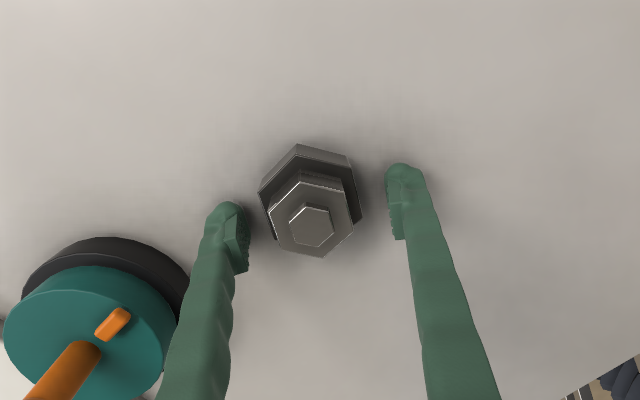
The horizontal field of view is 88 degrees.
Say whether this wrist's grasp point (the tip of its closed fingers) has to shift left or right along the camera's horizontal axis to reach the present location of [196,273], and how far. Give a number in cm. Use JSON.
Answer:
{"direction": "left", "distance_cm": 4.2}

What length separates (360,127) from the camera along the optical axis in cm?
16.5

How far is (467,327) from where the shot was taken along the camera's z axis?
2.82 inches

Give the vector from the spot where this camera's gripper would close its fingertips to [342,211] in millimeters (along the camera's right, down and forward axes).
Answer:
(12, 2, -36)

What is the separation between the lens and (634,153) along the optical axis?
6.88 inches

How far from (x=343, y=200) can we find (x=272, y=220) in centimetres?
3.1

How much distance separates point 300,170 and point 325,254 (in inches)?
1.52

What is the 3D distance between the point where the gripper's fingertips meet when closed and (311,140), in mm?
33

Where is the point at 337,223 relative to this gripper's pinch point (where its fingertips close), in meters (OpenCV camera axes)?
(0.010, 0.007, -0.034)

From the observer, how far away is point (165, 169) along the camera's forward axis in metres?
0.17

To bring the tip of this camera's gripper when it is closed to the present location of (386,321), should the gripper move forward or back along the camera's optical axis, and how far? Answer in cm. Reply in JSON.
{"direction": "forward", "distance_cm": 3.9}

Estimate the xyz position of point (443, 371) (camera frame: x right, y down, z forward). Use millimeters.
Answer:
(23, 33, 63)

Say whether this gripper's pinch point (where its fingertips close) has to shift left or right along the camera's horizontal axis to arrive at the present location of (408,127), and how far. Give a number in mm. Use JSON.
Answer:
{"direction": "right", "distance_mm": 47}

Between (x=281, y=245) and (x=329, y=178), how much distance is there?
3.6cm

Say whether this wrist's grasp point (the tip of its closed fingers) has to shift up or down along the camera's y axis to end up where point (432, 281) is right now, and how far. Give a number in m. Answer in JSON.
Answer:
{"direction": "down", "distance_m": 0.019}

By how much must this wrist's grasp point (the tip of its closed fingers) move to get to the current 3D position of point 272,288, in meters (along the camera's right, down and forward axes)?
(-0.026, 0.051, 0.026)

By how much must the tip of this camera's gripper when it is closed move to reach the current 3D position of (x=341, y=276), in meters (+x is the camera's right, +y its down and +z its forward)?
(0.015, 0.043, 0.024)

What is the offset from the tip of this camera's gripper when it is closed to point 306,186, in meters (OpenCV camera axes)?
(-0.003, -0.008, -0.040)

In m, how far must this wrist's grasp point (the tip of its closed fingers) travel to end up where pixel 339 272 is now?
0.05

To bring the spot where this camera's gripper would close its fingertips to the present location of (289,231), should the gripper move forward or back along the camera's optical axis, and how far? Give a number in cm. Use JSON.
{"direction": "back", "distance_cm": 3.3}
